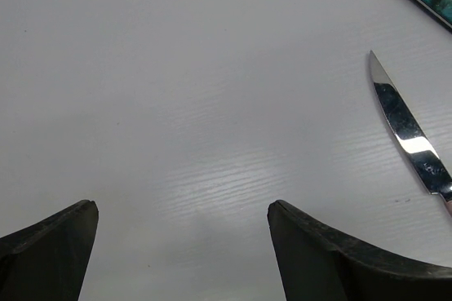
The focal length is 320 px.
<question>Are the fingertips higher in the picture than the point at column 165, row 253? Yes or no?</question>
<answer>Yes.</answer>
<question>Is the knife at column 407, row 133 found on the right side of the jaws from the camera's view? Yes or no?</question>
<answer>Yes</answer>
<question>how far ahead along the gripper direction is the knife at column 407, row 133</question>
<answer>About 8.2 centimeters.</answer>
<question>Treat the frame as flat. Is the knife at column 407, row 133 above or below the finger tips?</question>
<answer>Above.</answer>
